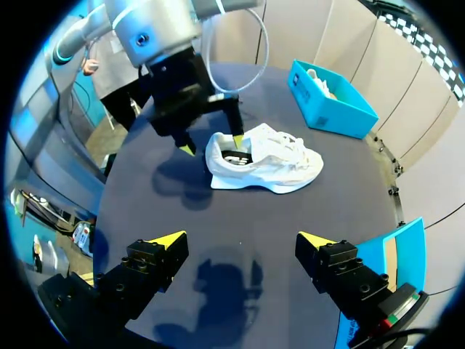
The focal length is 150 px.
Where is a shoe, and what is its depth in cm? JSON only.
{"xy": [272, 159], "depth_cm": 27.1}
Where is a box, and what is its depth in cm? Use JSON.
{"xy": [349, 115], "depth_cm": 41.4}
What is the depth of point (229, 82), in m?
0.597
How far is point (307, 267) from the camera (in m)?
0.090
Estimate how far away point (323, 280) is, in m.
0.064
